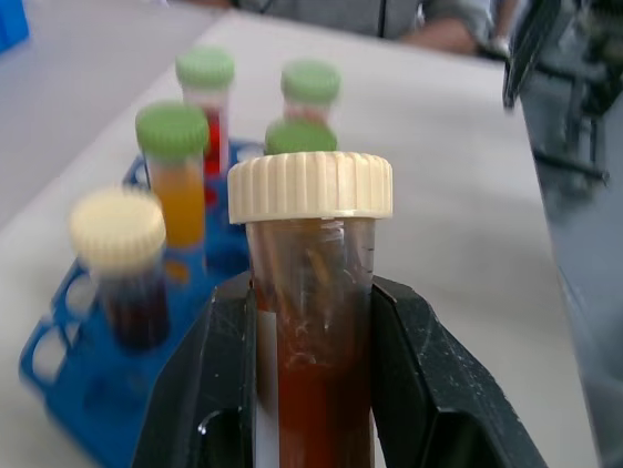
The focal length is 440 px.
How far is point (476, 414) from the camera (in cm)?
5.9
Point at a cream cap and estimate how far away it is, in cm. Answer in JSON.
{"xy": [306, 183], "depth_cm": 7.3}
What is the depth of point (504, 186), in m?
0.39
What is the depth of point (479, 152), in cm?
42.4
